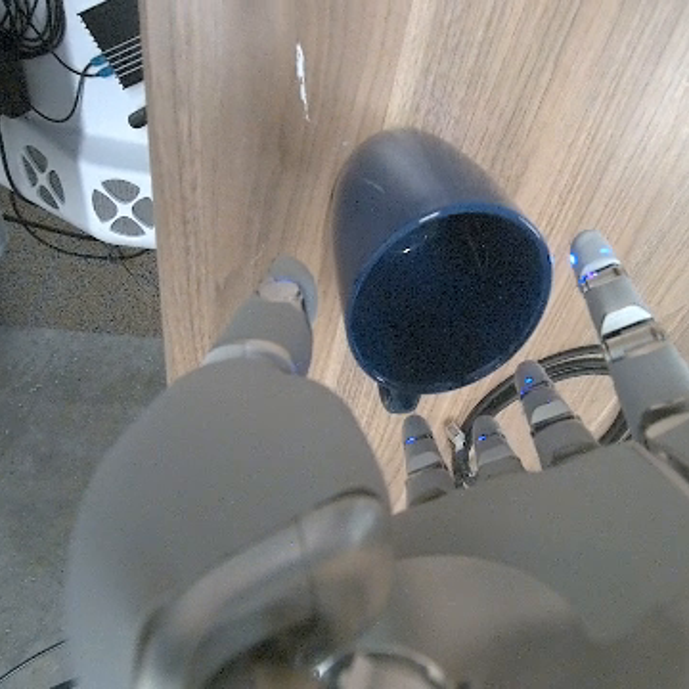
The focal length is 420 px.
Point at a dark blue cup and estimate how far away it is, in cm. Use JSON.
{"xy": [444, 261], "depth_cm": 23.7}
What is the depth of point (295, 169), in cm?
21.8
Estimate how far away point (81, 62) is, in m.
0.625
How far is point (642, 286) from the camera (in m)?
0.321
